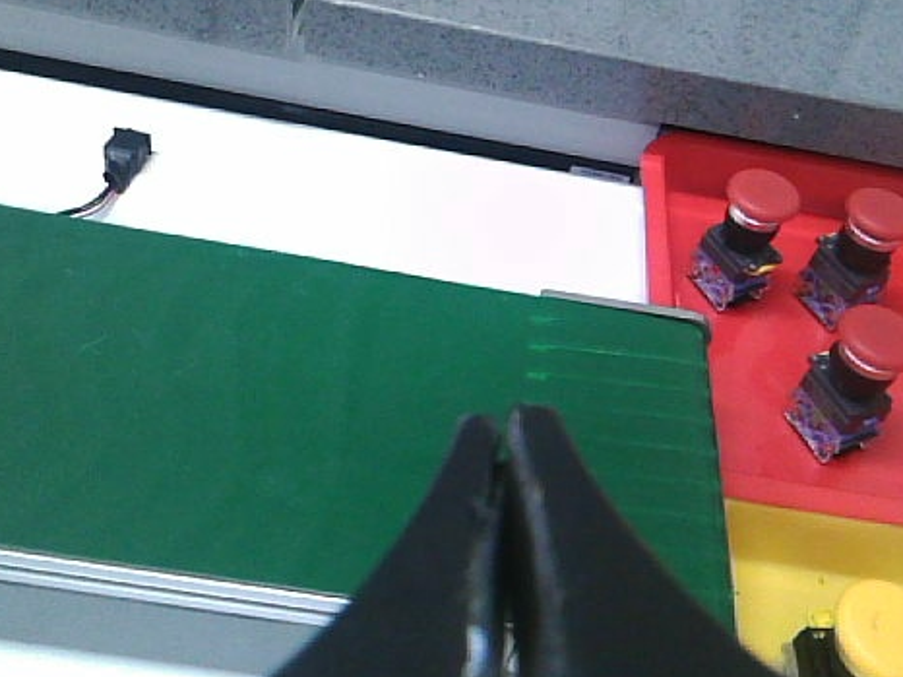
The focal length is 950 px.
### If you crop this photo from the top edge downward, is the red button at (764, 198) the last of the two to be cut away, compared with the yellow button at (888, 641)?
No

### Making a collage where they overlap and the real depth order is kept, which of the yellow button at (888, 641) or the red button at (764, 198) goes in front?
The yellow button

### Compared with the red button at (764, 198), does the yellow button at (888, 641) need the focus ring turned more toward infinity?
No

